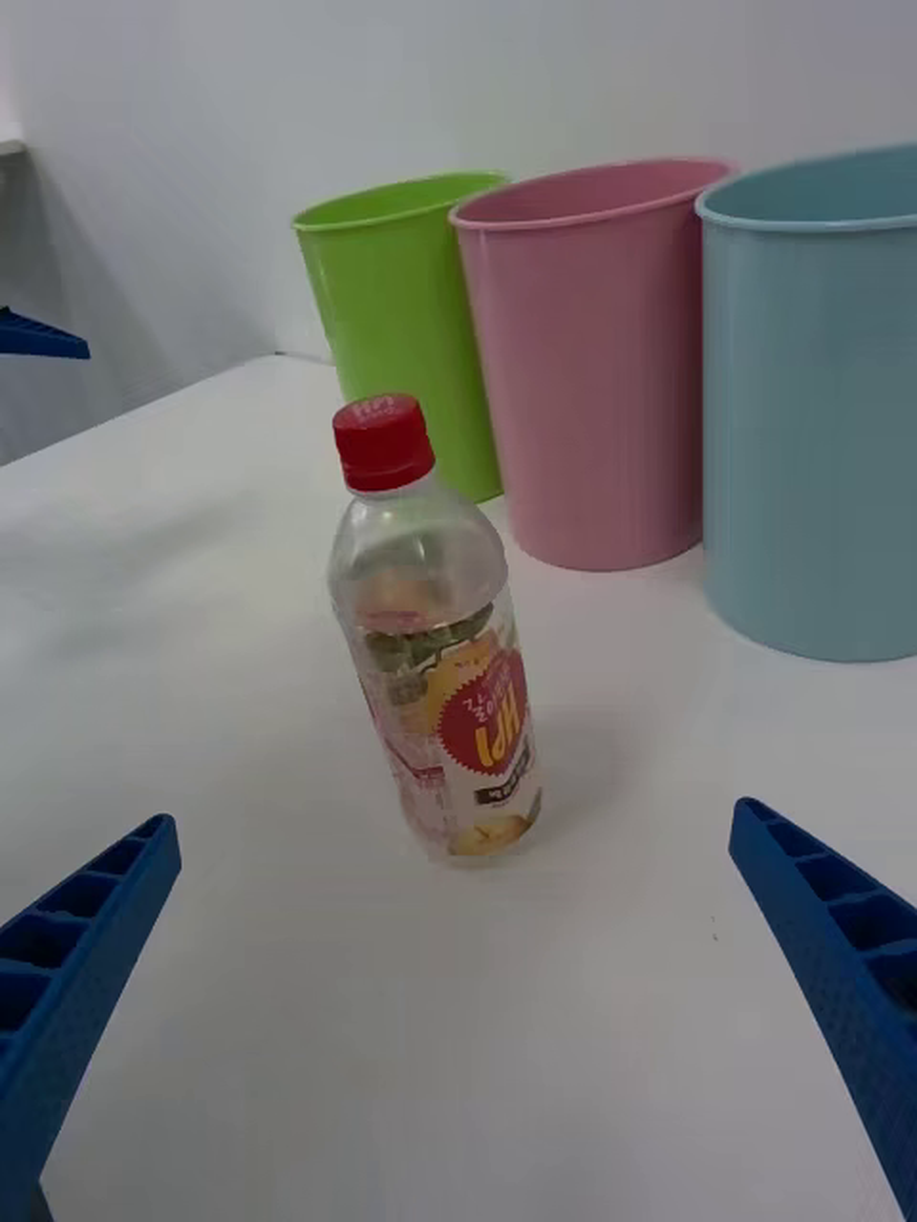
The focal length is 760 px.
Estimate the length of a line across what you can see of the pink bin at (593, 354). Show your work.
Real size ~ 26.4 cm
Edges: (584, 168), (662, 560)
Size in pixels = sqrt((662 - 584)**2 + (560 - 168)**2) = 400 px
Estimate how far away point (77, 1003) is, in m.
0.096
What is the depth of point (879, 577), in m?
0.368
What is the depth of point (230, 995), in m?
0.314
